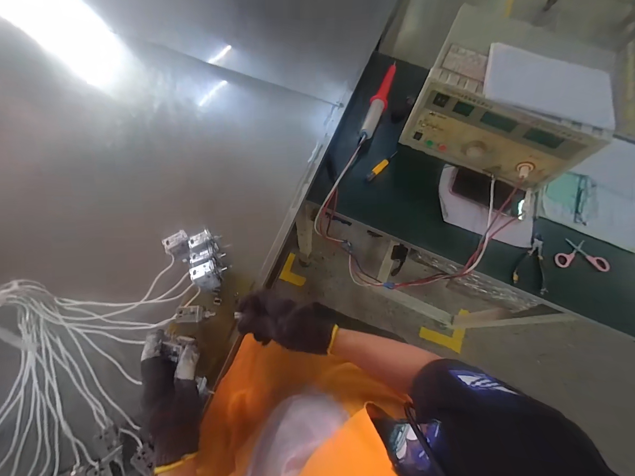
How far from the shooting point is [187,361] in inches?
14.69

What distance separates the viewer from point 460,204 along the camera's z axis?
1.943 feet

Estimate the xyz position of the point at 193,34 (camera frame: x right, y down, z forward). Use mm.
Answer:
(-334, -545, 735)

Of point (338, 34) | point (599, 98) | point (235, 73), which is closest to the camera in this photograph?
point (599, 98)

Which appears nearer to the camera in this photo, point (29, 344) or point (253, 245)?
point (29, 344)

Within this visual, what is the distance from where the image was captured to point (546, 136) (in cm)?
49.9

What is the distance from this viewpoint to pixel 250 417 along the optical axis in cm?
55.2

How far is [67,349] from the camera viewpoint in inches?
16.29

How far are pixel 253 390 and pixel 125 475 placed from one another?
254 mm

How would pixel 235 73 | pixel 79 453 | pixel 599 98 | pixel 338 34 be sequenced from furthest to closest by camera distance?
1. pixel 338 34
2. pixel 235 73
3. pixel 599 98
4. pixel 79 453

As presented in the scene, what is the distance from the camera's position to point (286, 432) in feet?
1.324

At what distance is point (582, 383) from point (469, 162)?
3.734 feet

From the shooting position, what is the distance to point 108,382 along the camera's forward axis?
0.431 m

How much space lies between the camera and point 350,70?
2.214 ft

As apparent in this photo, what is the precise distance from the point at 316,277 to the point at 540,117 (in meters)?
0.987

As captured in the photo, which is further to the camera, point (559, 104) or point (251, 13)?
point (251, 13)

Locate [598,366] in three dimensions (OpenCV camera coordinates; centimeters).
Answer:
(103.5, 47.4, 100.6)

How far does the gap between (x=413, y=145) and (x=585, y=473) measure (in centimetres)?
58.2

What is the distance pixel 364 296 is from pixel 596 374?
2.961 ft

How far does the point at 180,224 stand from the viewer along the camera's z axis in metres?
0.671

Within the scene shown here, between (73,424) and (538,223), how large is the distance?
900 mm

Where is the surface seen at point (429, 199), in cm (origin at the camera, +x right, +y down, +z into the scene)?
(24.4, -8.5, 59.7)
